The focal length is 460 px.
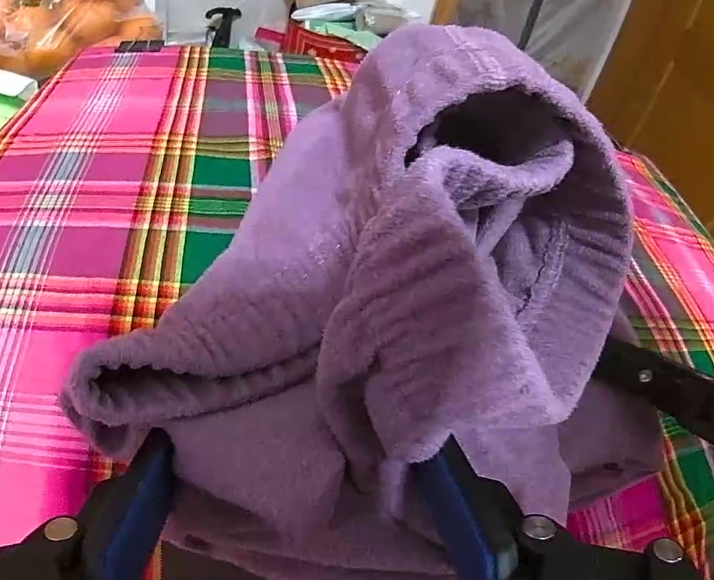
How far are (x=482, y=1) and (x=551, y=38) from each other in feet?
1.099

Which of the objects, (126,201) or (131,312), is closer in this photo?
(131,312)

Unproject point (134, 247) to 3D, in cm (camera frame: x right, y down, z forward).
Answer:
(-11.3, -2.3, 21.9)

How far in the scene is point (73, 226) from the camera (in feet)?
0.715

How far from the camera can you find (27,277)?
7.44 inches

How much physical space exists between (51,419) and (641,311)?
14.50 inches

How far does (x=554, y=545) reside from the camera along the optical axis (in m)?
0.069

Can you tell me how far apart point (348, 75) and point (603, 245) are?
1.279ft

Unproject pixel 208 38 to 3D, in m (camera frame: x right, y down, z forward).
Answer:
(-0.405, -0.732, 1.147)

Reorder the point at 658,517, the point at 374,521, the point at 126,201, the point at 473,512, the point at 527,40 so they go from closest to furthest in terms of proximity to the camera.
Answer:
1. the point at 473,512
2. the point at 374,521
3. the point at 658,517
4. the point at 126,201
5. the point at 527,40

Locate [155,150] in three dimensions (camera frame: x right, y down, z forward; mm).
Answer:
(-133, -96, 281)

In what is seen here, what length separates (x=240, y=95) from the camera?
36.2cm

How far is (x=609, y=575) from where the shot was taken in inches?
2.47

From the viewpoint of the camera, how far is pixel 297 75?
0.414 m

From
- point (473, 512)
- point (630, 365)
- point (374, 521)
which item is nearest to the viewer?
point (473, 512)

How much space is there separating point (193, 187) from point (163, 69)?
0.204 metres

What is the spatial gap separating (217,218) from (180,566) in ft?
0.594

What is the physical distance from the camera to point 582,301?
0.396 ft

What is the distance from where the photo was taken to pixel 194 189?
261 mm

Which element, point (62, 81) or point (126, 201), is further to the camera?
point (62, 81)

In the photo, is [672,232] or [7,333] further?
[672,232]

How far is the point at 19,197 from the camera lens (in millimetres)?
222

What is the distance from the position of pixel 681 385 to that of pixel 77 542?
0.181 m
